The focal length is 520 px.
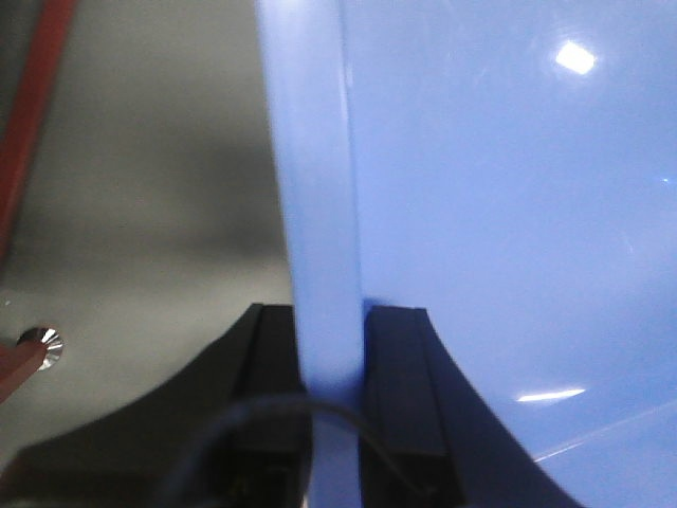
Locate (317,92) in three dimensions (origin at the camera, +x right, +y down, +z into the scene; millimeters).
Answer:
(-1, -19, 72)

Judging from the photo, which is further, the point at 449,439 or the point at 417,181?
the point at 417,181

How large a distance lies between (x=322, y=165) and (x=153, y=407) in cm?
4.1

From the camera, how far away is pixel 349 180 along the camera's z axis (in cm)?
7.6

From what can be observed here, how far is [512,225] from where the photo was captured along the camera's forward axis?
0.152 metres

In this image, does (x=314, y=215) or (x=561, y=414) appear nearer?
(x=314, y=215)

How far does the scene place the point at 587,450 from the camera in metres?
0.193

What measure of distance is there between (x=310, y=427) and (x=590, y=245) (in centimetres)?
11.3

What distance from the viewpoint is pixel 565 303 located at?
6.50 inches

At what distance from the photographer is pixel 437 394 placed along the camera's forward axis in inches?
3.26

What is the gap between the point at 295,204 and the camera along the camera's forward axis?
0.077 m

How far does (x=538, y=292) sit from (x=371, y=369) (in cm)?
9.3

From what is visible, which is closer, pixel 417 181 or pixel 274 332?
pixel 274 332

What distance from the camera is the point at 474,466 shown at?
2.62 inches

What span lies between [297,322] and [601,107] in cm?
11.1

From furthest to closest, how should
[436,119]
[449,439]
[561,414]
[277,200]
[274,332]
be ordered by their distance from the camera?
[277,200] > [561,414] > [436,119] > [274,332] > [449,439]

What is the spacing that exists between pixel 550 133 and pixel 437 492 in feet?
0.361

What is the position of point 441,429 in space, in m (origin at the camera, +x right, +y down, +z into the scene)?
(0.016, 0.028, 0.074)

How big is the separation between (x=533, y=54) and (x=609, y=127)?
3.2cm

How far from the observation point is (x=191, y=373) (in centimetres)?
8.4

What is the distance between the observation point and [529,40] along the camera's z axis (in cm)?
13.7

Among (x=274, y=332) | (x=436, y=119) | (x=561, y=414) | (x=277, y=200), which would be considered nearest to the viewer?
(x=274, y=332)

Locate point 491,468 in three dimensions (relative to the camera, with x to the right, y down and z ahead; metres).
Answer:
(0.021, 0.030, 0.067)
